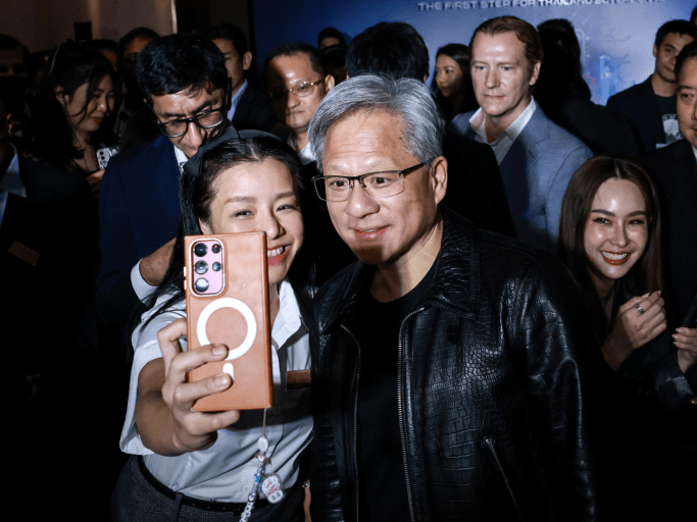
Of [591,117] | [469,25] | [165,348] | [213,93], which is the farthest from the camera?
[469,25]

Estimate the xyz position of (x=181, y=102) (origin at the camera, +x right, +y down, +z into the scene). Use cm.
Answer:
(-65, -61, 240)

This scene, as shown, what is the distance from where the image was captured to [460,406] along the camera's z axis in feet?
4.36

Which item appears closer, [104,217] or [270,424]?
[270,424]

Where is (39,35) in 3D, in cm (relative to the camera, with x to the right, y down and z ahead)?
(-311, -227, 625)

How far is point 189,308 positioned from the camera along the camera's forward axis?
45.2 inches

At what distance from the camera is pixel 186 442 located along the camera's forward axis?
1191 millimetres

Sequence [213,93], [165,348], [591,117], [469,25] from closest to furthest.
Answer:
1. [165,348]
2. [213,93]
3. [591,117]
4. [469,25]

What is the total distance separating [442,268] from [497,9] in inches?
202

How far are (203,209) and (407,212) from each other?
581mm

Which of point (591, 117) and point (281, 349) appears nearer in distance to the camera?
point (281, 349)

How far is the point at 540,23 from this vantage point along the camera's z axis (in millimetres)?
5398

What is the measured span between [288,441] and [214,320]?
63cm

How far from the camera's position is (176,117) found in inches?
95.5

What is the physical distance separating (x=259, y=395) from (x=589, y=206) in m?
1.85

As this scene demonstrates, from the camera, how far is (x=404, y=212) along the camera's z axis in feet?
4.84

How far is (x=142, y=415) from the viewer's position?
133 centimetres

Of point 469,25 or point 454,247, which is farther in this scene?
point 469,25

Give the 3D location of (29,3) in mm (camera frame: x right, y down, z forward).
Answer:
(-3147, -2537, 6116)

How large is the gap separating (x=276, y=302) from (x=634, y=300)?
1484 mm

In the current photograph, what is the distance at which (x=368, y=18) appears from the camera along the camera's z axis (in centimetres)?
599

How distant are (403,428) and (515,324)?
0.33 meters

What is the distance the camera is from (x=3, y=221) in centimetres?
298
